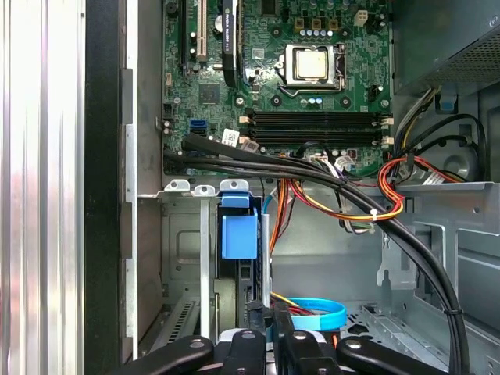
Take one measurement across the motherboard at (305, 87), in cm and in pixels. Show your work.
Physical size ≈ 24.4 cm
Opposite edges: (163, 87), (390, 87)
Apparent size = 390 - 163 = 227 px
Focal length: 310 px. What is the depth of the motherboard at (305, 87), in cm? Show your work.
Depth = focal length × physical size / apparent size = 310 × 24.4 / 227 = 33.3 cm
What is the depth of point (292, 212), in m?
0.345
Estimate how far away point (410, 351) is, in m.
0.243
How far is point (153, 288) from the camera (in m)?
0.286
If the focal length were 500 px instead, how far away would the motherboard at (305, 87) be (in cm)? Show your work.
Depth = focal length × physical size / apparent size = 500 × 24.4 / 227 = 53.7 cm
